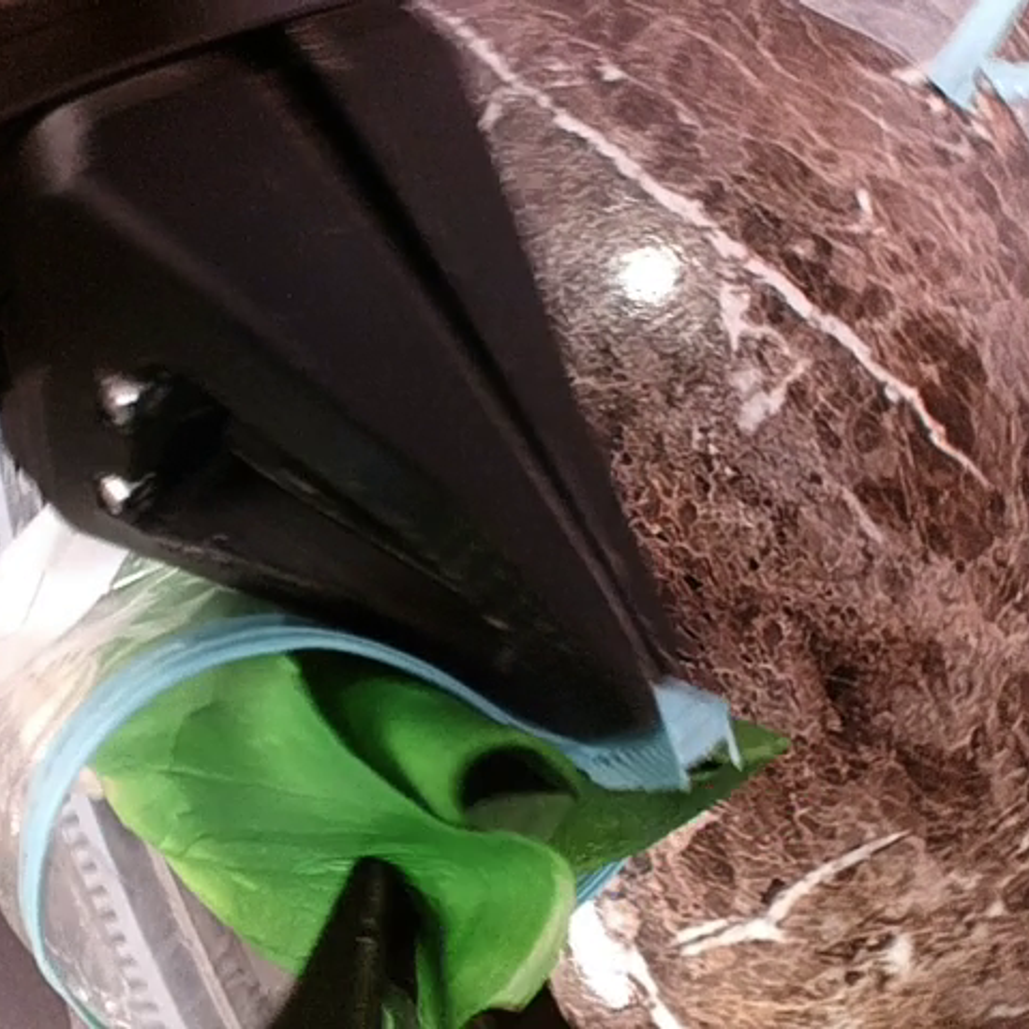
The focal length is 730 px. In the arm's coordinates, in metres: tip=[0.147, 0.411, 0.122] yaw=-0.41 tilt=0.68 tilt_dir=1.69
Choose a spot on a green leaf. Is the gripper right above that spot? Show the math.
Green leaf: pixel (311, 794)
Going straight down, the gripper lands at: (576, 748)
Error right in the picture: about -0.012 m
Error up in the picture: about 0.015 m, ignoring height (the point only appears below the landing spot because of the viewpoint)
Picture right, in the arm's axes = (cos(yaw), sin(yaw)) = (cos(-0.41), sin(-0.41)) = (0.917, -0.399)
Picture up, in the arm's axes = (-sin(yaw), cos(yaw)) = (0.399, 0.917)
Move = error right * picture right + error up * picture up = -0.012 * (0.917, -0.399) + 0.015 * (0.399, 0.917) = (-0.005, 0.019) m
Goal = tip + move = (0.147, 0.411) + (-0.005, 0.019) = (0.142, 0.430) m
Distance to move = sqrt((-0.005)^2 + 0.019^2) = 0.01965 m
Lined up (within 0.02 m)? 0.01965 < 0.02, so yes
